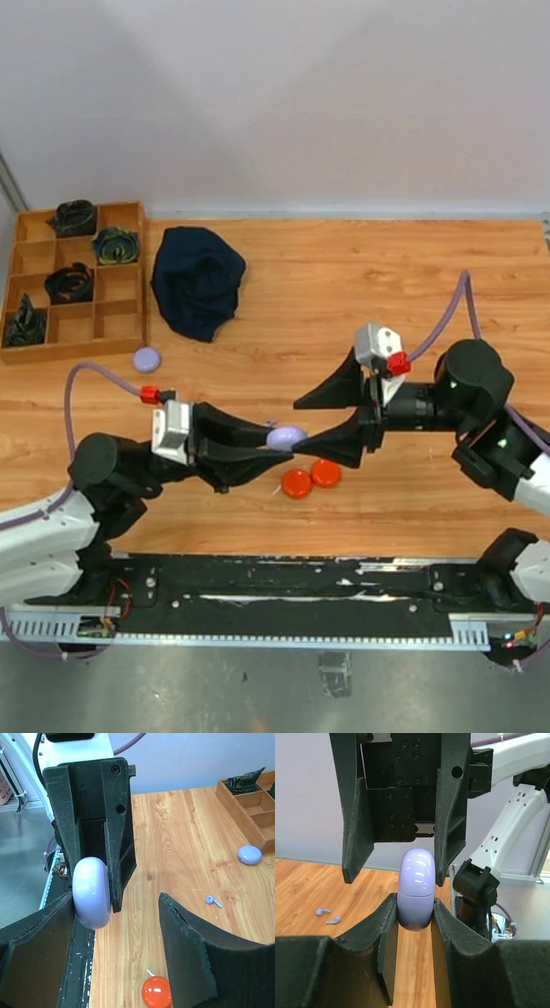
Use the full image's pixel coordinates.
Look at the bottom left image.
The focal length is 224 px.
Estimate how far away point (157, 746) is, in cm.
64.5
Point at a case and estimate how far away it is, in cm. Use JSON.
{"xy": [92, 891], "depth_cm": 13.5}
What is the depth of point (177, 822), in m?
0.617
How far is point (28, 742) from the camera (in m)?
0.339
